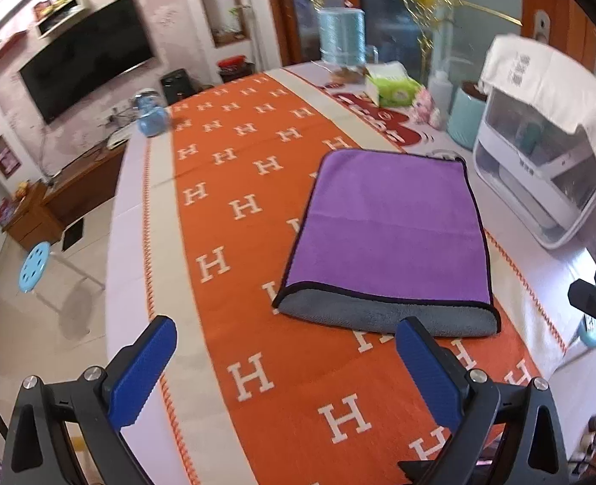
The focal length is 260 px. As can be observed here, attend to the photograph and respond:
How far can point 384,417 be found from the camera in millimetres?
231

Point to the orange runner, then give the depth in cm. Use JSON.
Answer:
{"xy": [242, 254], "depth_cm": 38.0}

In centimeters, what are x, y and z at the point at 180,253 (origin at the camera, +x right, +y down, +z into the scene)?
(-19.0, 1.8, 39.5)

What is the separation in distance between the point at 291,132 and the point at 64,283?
1955mm

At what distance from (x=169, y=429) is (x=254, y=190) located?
40.2cm

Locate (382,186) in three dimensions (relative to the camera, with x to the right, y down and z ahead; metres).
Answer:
(0.144, -0.094, 0.422)

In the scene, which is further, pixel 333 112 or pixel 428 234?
pixel 333 112

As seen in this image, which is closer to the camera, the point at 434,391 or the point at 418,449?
the point at 434,391

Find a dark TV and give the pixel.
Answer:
(89, 53)

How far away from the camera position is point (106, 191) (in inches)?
67.09

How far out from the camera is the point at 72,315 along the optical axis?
46.86 inches

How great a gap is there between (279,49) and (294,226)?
5.183 ft

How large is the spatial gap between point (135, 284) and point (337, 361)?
1.095 feet

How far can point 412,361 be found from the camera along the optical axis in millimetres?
93

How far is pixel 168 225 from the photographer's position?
1.430 feet

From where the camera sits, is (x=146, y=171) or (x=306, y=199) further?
(x=146, y=171)

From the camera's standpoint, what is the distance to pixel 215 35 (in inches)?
58.56

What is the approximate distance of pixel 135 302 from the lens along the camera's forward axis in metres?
0.35

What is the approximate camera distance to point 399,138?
51.3 centimetres
